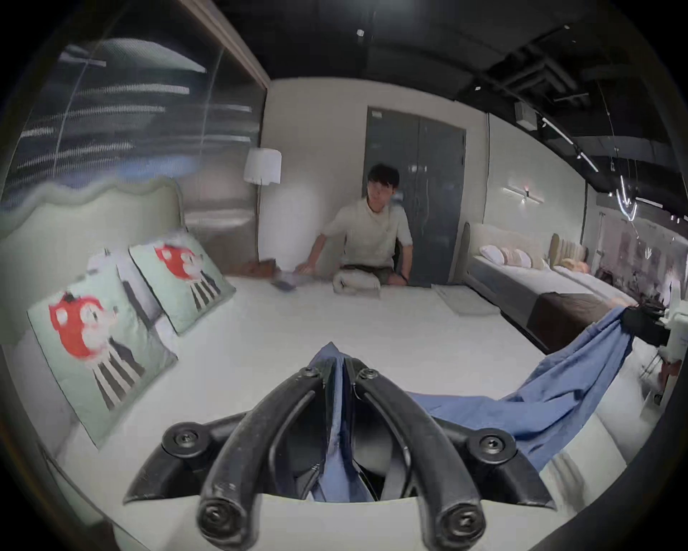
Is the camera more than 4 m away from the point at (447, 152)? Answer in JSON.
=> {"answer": false}
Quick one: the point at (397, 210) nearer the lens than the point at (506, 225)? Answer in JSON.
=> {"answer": true}
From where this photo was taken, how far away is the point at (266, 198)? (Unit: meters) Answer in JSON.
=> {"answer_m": 2.4}
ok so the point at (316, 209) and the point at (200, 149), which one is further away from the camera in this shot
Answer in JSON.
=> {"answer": "point at (316, 209)"}
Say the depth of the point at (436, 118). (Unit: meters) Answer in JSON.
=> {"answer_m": 2.1}
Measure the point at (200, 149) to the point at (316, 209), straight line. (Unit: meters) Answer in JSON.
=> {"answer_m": 1.5}
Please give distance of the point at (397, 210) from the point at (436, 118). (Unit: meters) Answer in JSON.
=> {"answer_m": 2.0}
